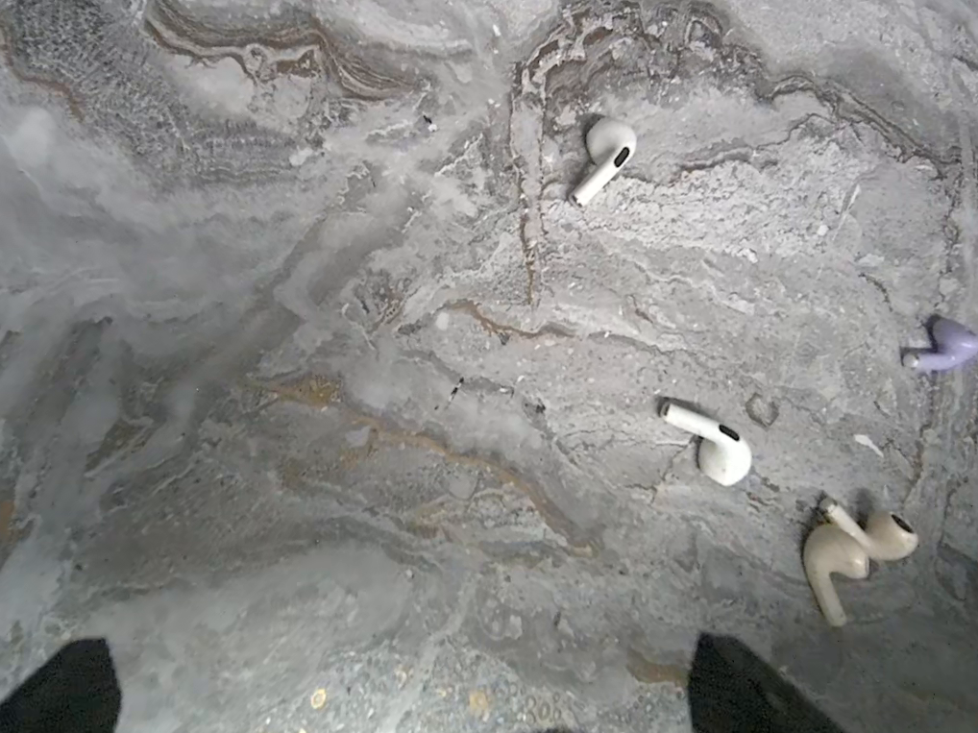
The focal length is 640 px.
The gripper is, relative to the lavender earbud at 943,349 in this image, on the left.
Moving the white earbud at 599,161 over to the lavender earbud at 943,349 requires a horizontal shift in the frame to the right.
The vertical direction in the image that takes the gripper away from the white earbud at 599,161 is down.
